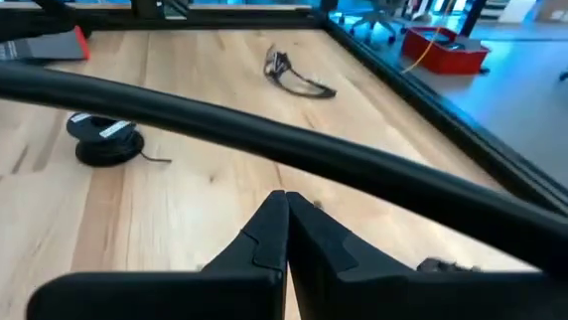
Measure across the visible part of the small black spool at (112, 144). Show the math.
True span ≈ 6.3 cm
Edges: (72, 136), (141, 150)
Span in pixels = √((141 - 72)² + (150 - 136)²) = 70 px
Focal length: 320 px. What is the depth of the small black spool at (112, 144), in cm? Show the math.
Distance = focal length × true span / span in pixels = 320 × 6.3 / 70 = 28.8 cm
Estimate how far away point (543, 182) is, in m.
0.32
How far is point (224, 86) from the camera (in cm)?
45.4
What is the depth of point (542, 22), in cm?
366.2
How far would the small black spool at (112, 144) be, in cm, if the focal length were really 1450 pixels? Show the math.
Distance = focal length × true span / span in pixels = 1450 × 6.3 / 70 = 130.5 cm
